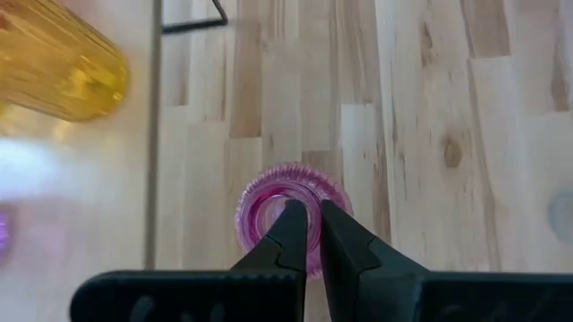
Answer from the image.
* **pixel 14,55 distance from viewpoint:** 5.3 in
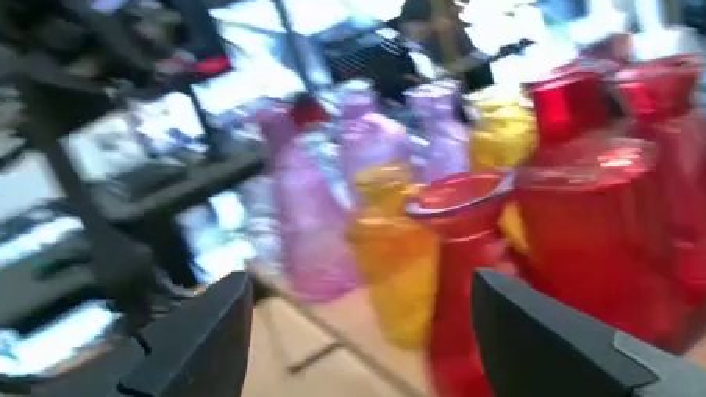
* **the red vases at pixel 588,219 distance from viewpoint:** 8.3 in
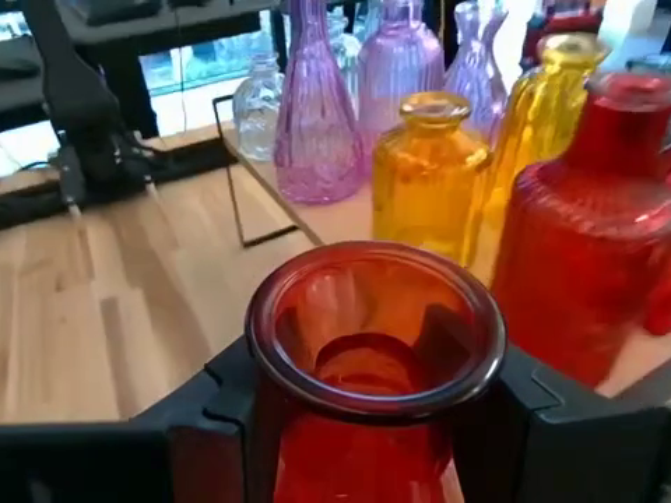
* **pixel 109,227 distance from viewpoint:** 23.4 in
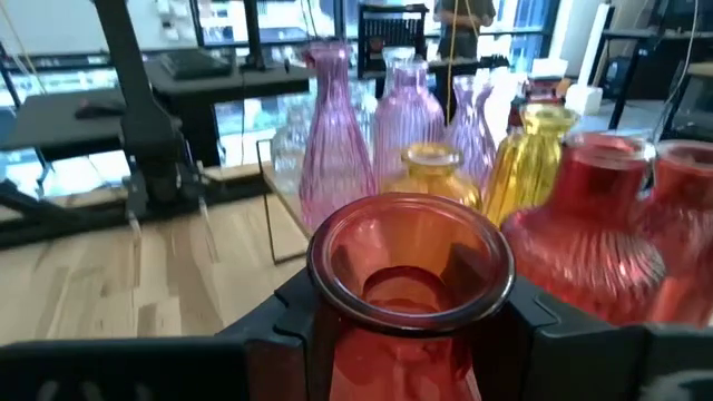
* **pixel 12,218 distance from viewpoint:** 22.6 in
